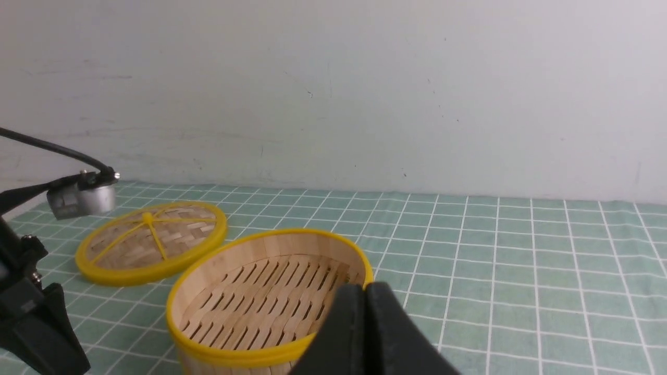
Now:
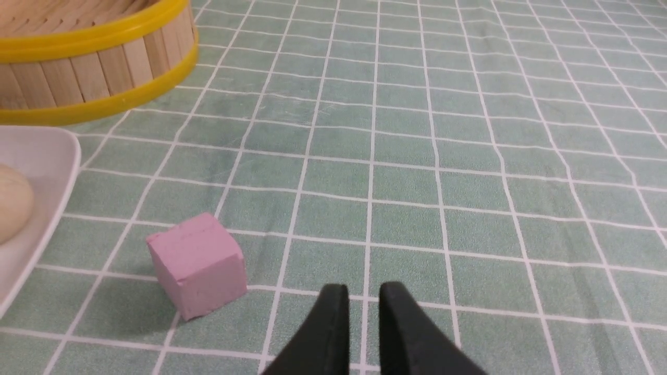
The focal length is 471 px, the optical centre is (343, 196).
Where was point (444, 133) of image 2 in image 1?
out of view
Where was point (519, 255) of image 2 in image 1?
out of view
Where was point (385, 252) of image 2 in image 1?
out of view
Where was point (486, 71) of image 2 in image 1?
[657, 345]
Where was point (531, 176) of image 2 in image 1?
out of view
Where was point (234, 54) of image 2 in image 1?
hidden
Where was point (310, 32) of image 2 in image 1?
[471, 293]
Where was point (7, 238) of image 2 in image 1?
out of view
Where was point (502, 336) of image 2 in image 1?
out of view
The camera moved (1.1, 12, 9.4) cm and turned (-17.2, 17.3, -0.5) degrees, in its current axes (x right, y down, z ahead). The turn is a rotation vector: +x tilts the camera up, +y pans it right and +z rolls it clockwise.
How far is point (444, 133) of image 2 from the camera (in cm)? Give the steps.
Match in image 1: out of view, so can't triangulate
Depth ≈ 39.5 cm
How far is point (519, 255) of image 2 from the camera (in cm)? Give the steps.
Match in image 1: out of view, so can't triangulate
Depth ≈ 29.8 cm
